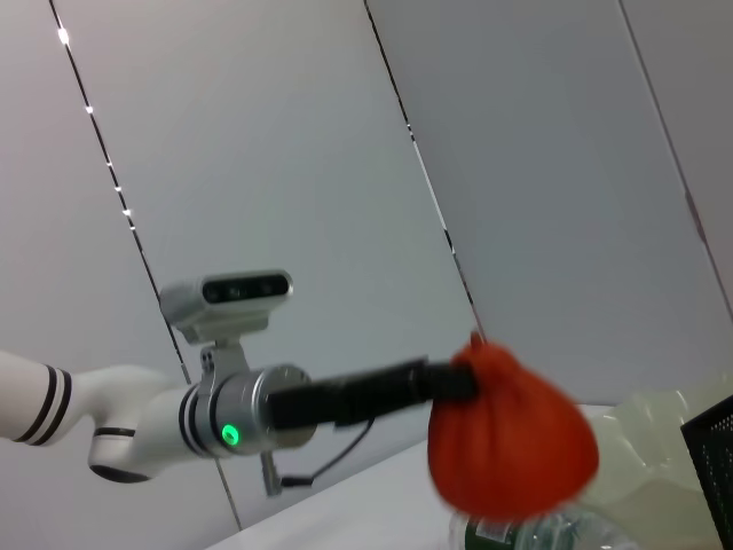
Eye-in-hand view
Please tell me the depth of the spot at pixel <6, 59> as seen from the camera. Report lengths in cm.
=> Around 81.7 cm
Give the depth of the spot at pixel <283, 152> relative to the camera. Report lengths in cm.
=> Around 92.5 cm
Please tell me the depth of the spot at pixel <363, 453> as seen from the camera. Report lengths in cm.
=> Around 93.1 cm
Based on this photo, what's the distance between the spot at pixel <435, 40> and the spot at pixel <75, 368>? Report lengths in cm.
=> Around 59.0 cm
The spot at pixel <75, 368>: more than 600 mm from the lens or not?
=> Yep
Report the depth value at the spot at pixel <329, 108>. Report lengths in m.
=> Around 0.955 m
